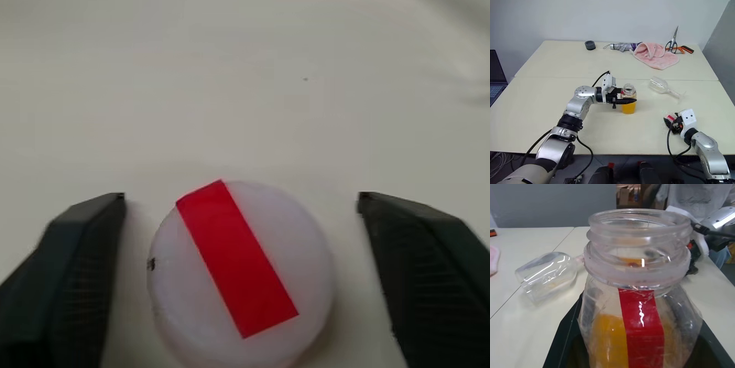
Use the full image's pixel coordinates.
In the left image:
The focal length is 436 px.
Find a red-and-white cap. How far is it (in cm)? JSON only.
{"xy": [241, 281], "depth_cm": 8.2}
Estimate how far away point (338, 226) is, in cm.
10.3
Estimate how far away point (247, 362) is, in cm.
7.7
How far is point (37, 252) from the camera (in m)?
0.069
